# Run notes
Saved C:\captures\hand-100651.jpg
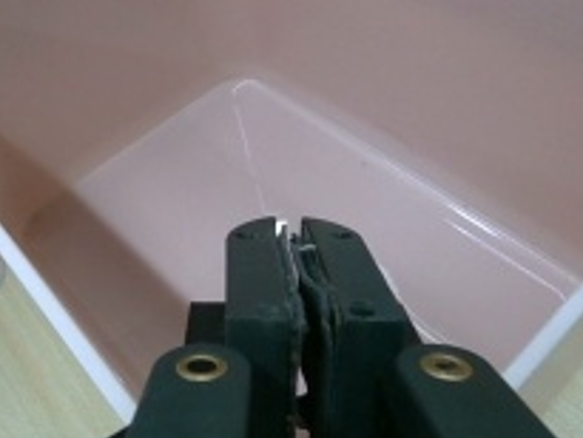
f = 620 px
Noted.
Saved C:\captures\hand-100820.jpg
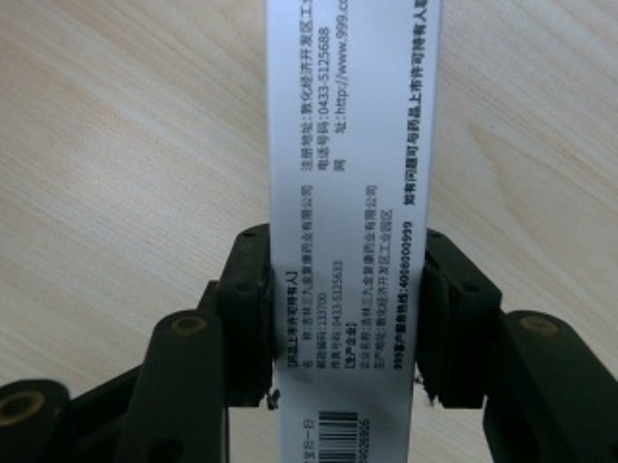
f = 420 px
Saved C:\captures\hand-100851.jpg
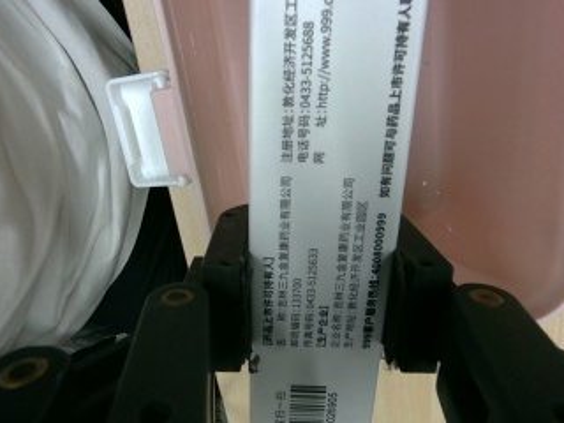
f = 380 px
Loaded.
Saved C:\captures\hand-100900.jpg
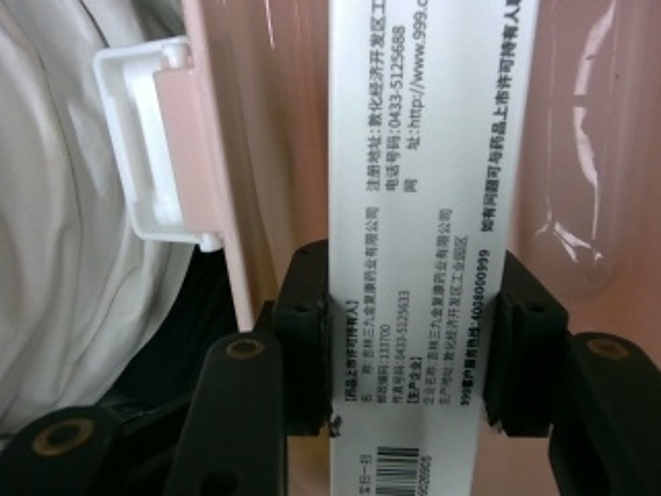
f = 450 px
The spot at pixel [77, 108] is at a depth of 22.9 cm.
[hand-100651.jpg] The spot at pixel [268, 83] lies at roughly 31.3 cm from the camera.
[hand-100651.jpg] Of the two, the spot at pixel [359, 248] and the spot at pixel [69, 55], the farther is the spot at pixel [69, 55].
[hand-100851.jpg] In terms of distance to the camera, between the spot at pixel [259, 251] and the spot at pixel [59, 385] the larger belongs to the spot at pixel [259, 251].
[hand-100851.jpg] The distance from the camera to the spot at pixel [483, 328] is 6.2 cm.
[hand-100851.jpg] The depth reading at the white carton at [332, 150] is 7.3 cm.
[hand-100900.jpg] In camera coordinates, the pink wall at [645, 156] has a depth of 19.4 cm.
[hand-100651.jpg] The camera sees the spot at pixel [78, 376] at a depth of 22.9 cm.
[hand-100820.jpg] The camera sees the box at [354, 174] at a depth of 7.5 cm.
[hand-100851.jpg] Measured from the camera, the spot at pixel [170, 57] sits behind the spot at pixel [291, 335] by 4.1 cm.
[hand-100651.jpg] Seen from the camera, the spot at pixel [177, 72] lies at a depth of 29.2 cm.
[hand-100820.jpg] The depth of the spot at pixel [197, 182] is 16.6 cm.
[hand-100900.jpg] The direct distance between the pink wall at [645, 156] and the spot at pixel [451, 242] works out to 17.6 cm.
